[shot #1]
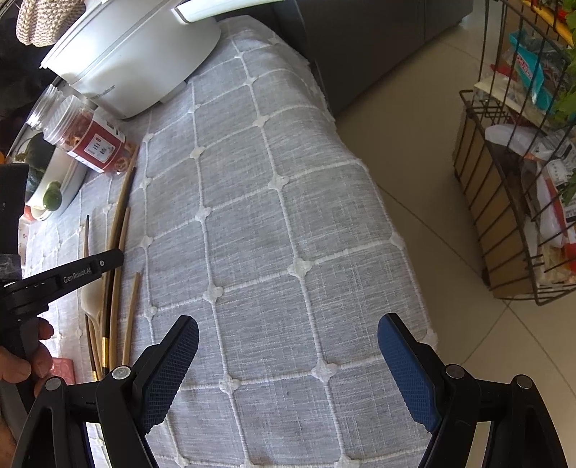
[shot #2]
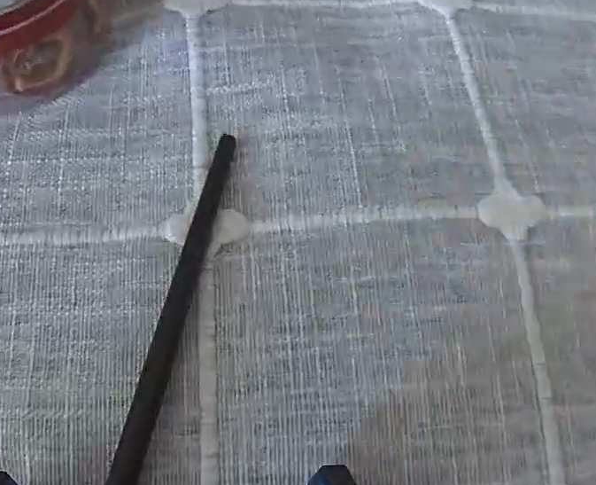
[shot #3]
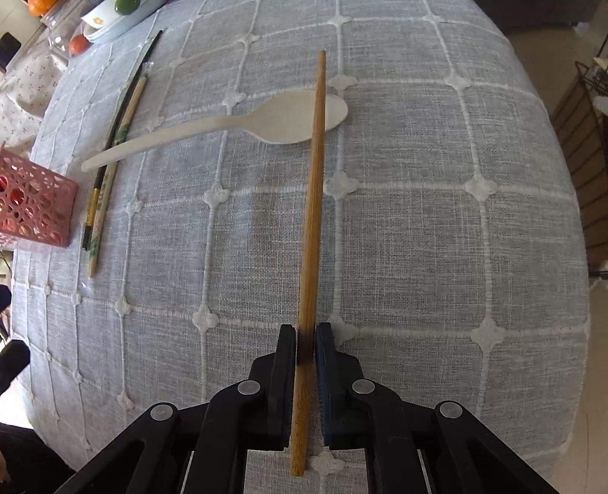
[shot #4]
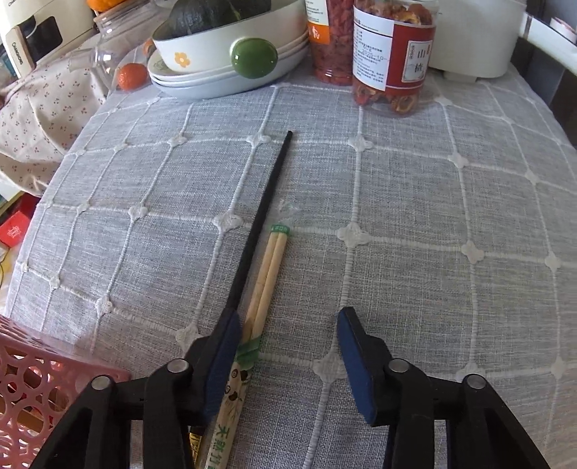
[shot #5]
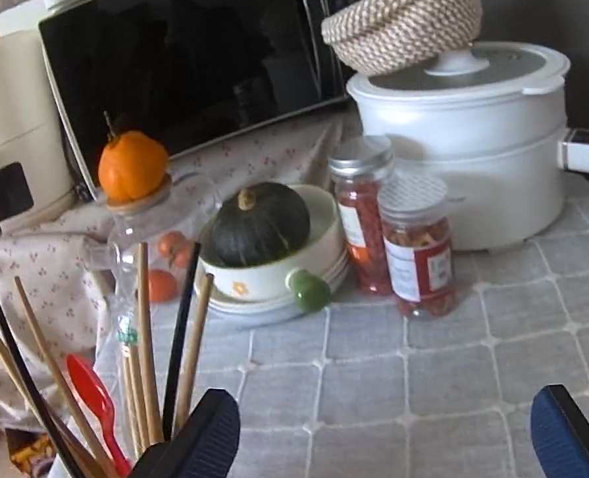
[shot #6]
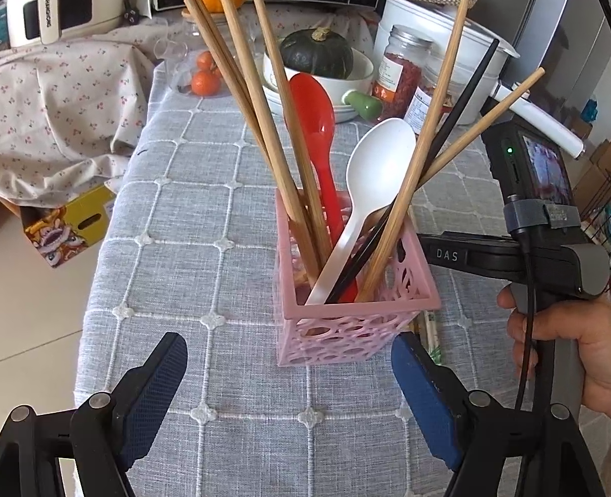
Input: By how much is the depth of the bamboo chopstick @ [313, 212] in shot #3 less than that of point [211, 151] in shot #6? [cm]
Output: 19.7
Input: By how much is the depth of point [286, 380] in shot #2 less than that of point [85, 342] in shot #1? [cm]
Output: 10.2
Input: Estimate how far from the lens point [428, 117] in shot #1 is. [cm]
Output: 51.3
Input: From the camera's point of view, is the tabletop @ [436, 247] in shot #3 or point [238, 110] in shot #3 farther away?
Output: point [238, 110] in shot #3
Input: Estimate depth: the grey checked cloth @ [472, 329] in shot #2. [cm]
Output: 13.8
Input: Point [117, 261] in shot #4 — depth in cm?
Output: 15.3
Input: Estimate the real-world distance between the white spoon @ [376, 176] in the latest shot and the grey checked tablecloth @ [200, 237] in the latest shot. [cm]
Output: 16.5
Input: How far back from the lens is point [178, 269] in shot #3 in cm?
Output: 15.4
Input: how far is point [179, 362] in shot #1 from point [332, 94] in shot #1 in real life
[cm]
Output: 53.8
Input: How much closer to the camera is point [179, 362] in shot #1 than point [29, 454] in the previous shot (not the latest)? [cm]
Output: 57.0
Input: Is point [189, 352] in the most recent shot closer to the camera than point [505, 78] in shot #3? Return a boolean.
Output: false
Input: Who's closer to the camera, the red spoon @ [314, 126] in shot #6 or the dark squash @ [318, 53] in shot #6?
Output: red spoon
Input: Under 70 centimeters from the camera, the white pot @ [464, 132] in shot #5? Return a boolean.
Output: true
